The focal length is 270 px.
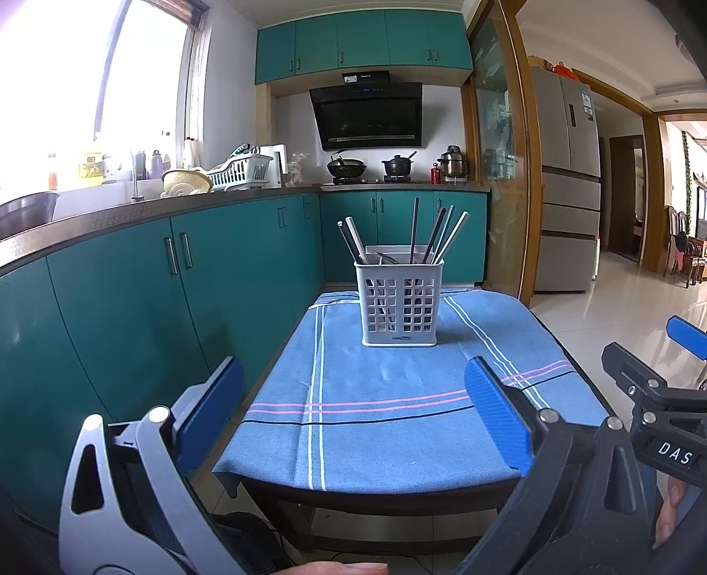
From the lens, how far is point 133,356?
17.18 inches

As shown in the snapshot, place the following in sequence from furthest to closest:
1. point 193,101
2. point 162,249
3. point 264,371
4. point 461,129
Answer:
point 461,129
point 193,101
point 264,371
point 162,249

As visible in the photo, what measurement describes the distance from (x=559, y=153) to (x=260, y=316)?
225.0cm

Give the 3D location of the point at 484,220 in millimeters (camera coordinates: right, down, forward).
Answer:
(995, -453, 1864)

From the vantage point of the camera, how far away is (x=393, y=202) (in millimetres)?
1914

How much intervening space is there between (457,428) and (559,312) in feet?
5.99

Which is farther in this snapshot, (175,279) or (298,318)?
(298,318)

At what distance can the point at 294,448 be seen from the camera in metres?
0.27

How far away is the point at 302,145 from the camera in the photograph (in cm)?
228.7

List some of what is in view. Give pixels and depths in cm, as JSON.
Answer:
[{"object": "cloth", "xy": [388, 397], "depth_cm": 35.6}, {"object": "holder", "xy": [400, 305], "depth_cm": 45.4}]

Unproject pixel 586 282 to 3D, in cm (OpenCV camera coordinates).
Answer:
(201.2, 1.9, 170.0)

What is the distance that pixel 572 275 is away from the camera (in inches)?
67.06

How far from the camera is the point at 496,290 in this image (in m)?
1.76

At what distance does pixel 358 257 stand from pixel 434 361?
0.22m

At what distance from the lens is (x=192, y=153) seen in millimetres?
1280

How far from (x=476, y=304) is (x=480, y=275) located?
1593 mm

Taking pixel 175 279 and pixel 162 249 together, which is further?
pixel 175 279

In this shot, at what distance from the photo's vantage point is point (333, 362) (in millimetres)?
443
